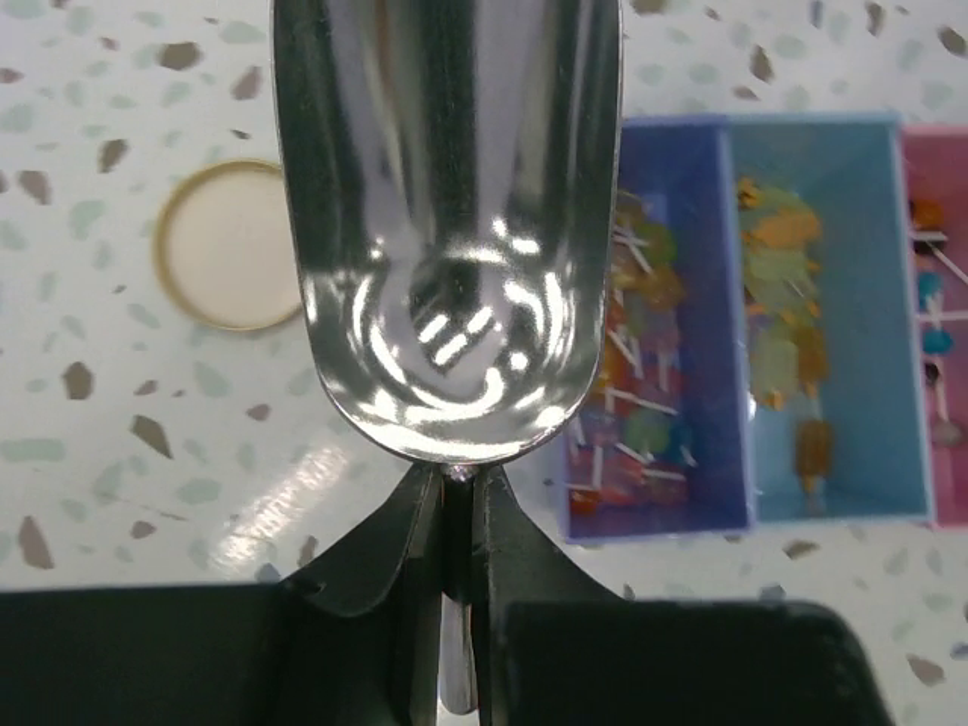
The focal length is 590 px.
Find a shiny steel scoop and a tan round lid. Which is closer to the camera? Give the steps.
Shiny steel scoop: at (448, 129), depth ~ 10.5 cm
Tan round lid: at (223, 235), depth ~ 29.5 cm
Comparison: 10.5 < 29.5
Closer to the camera: shiny steel scoop
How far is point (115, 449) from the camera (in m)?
0.285
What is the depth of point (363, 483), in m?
0.291
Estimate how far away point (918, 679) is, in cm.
30.0
